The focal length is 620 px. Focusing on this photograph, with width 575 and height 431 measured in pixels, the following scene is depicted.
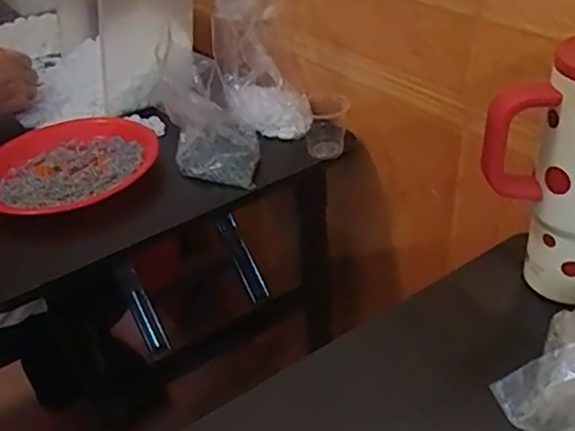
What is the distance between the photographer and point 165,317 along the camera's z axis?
102.0 cm

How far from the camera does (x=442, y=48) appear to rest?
0.678 metres

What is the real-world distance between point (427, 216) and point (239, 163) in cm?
26.2

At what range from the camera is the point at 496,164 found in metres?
0.502

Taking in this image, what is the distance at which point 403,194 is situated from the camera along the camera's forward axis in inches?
33.29

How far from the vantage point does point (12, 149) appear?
88.9cm

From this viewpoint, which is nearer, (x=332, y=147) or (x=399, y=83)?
(x=332, y=147)

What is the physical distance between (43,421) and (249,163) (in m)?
0.756

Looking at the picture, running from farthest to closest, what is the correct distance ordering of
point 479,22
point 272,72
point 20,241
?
point 272,72, point 20,241, point 479,22

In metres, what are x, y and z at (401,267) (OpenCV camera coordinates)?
(0.159, 0.073, 0.887)

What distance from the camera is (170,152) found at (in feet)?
2.699

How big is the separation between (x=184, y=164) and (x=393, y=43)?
1.187ft

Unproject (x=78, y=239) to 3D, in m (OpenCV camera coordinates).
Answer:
(-0.270, 0.031, 0.793)

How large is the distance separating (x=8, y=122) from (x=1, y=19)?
847mm

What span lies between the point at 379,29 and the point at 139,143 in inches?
15.01

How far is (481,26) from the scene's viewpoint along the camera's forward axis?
0.637 m

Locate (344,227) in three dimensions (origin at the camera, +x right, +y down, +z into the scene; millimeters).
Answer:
(83, 18, 914)

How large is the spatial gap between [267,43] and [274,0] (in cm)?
7.2

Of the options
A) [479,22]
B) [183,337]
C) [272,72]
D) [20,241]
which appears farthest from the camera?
[183,337]

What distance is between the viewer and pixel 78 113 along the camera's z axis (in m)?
0.993

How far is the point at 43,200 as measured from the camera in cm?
77.7

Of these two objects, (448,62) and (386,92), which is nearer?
(448,62)

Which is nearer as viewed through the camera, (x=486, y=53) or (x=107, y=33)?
(x=486, y=53)
